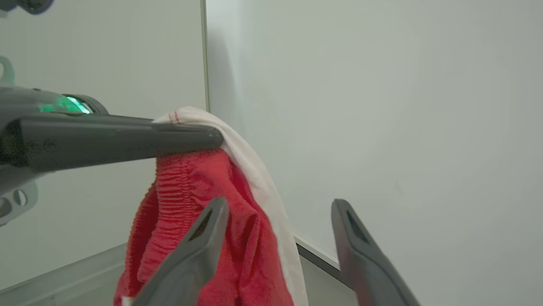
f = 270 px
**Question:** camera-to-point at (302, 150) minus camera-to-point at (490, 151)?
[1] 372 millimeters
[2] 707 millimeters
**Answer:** 1

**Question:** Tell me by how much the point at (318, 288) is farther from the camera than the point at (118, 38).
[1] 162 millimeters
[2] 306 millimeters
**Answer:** 1

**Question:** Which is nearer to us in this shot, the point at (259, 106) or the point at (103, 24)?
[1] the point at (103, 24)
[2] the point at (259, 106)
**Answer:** 1

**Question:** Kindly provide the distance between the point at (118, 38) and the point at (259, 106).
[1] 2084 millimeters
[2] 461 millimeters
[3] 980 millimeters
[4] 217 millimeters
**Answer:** 2

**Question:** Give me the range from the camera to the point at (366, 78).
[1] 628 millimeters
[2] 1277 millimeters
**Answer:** 1

